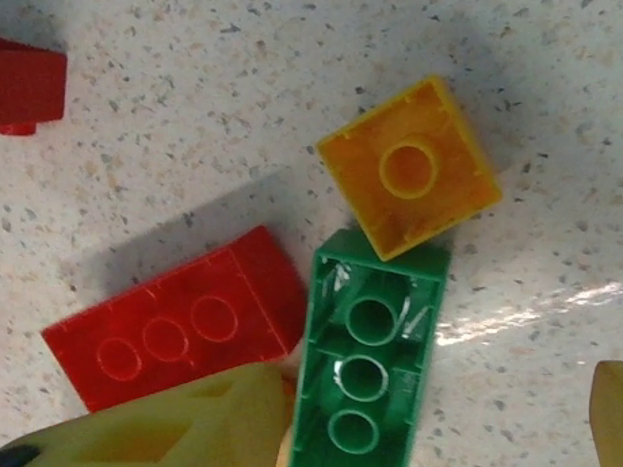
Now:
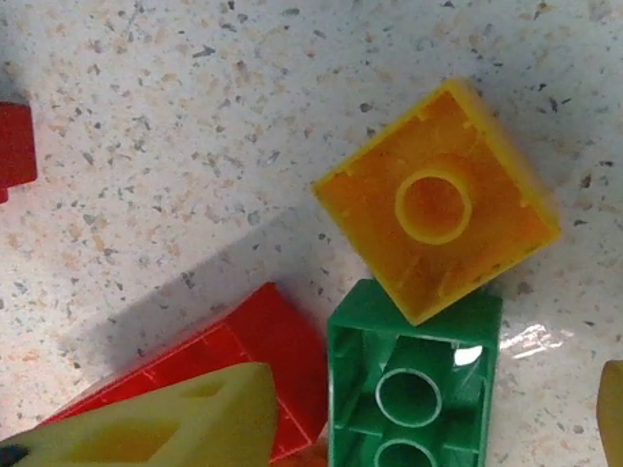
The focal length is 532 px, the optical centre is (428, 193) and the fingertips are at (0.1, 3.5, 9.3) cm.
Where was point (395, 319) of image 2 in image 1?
[368, 256]
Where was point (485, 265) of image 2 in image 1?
[443, 218]
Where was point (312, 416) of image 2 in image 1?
[289, 334]
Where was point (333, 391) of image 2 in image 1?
[312, 308]
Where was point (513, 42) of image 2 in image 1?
[482, 53]
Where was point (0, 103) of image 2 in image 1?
[40, 49]
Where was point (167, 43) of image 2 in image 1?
[199, 18]
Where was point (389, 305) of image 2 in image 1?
[364, 244]
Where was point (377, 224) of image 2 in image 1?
[362, 179]
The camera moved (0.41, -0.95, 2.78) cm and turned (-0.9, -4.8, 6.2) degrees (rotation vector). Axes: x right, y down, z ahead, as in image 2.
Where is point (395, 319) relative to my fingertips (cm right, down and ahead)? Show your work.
In image 1: (368, 256)
Lens distortion: small
Corrected for the turn = (368, 256) rotated by (0.9, 4.8, -6.2) degrees = (419, 251)
Shift in y = 251 − 319 = -68 px
Pixels from centre = 251 − 193 = 58 px
Depth = (focal length × move down − pixels from centre × move ahead) / shift = (532 × (-0.95) − 58 × 2.78) / (-68) = (-505.4 − 161.24) / (-68) = -666.64 / (-68) = 9.8 cm
Right of the camera = (x − centre x) × depth / focal length = (395 − 428) × 9.8 / 532 = -0.6 cm
Down from the camera = (y − centre y) × depth / focal length = (319 − 193) × 9.8 / 532 = 2.3 cm
Offset = (right, down, depth) − fingertips = (-0.6, 2.3, 9.8) − (0.1, 3.5, 9.3) = (-0.7, -1.2, 0.5) cm
Is that point where the fingertips would close? maybe
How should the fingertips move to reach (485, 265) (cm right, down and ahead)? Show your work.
In image 1: (443, 218)
Lens distortion: small
Corrected for the turn = (443, 218) rotated by (0.9, 4.8, -6.2) degrees = (490, 206)
Shift in y = 206 − 265 = -59 px
Pixels from centre = 206 − 193 = 13 px
Depth = (focal length × move down − pixels from centre × move ahead) / shift = (532 × (-0.95) − 13 × 2.78) / (-59) = (-505.4 − 36.14) / (-59) = -541.54 / (-59) = 9.2 cm
Right of the camera = (x − centre x) × depth / focal length = (485 − 428) × 9.2 / 532 = 1.0 cm
Down from the camera = (y − centre y) × depth / focal length = (265 − 193) × 9.2 / 532 = 1.2 cm
Offset = (right, down, depth) − fingertips = (1.0, 1.2, 9.2) − (0.1, 3.5, 9.3) = (0.9, -2.3, -0.1) cm
Is that point where the fingertips would close? no
